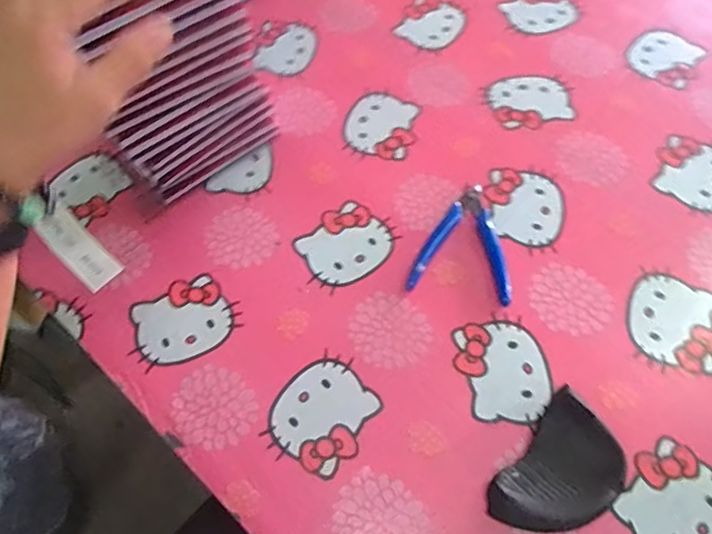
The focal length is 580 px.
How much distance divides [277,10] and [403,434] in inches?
19.73

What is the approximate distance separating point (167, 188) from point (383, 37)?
29.9 centimetres

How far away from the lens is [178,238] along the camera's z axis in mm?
527

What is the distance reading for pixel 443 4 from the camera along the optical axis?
2.196ft

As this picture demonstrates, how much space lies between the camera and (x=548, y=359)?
0.46m

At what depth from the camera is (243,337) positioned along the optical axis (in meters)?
0.48

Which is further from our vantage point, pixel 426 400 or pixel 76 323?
pixel 76 323

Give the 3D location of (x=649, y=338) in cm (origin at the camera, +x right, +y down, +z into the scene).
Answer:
(23.5, 5.7, 46.5)

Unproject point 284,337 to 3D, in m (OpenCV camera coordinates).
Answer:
(-0.059, 0.058, 0.476)

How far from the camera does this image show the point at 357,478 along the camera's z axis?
424mm

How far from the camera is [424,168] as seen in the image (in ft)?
1.82

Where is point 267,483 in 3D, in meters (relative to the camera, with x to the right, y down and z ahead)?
(-0.065, 0.158, 0.423)

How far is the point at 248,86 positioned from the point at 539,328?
32.6 centimetres

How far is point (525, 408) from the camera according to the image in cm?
44.1

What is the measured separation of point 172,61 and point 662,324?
439 mm

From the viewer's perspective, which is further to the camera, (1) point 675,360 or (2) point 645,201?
(2) point 645,201

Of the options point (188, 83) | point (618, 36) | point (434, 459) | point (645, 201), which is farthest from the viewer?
point (618, 36)

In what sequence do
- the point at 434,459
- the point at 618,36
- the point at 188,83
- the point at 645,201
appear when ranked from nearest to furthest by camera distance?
1. the point at 434,459
2. the point at 188,83
3. the point at 645,201
4. the point at 618,36

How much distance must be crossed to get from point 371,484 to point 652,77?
19.69 inches

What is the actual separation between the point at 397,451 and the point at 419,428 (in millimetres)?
24

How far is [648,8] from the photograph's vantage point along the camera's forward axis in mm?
655

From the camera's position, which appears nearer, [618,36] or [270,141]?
[270,141]

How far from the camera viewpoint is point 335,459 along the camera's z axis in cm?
43.0
